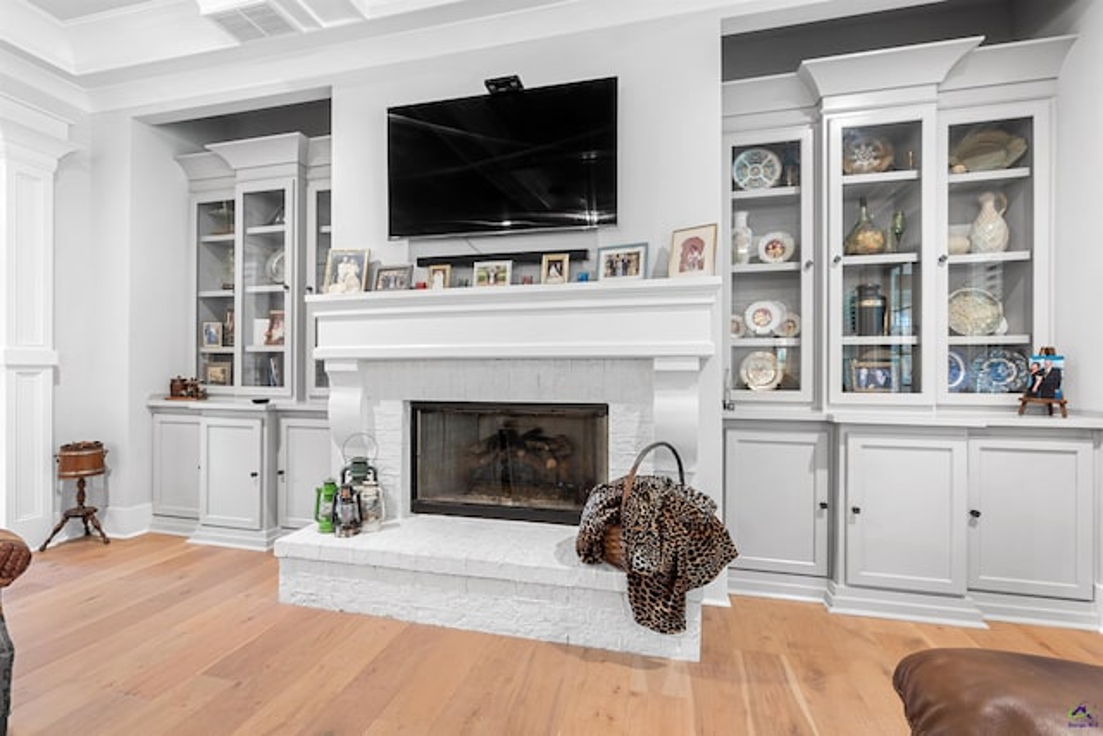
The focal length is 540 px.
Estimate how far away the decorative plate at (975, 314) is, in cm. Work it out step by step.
Edges: (947, 311), (1003, 311)
Physical span ≈ 25.7 cm
Apparent span = 1003 - 947 = 56 px
Distance from the camera = focal length × physical span / apparent span = 540 × 25.7 / 56 = 247.8 cm
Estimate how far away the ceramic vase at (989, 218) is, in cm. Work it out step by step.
Edges: (988, 191), (988, 253)
Physical span ≈ 28.6 cm
Apparent span = 253 - 191 = 62 px
Distance from the camera = focal length × physical span / apparent span = 540 × 28.6 / 62 = 249.1 cm
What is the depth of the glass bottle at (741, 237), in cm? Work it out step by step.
Edges: (743, 210), (743, 264)
Physical span ≈ 27.4 cm
Apparent span = 264 - 210 = 54 px
Distance from the camera = focal length × physical span / apparent span = 540 × 27.4 / 54 = 274.0 cm
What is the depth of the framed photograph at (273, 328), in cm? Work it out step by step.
Edges: (274, 310), (274, 345)
Physical span ≈ 22.4 cm
Apparent span = 345 - 310 = 35 px
Distance from the camera = focal length × physical span / apparent span = 540 × 22.4 / 35 = 345.6 cm
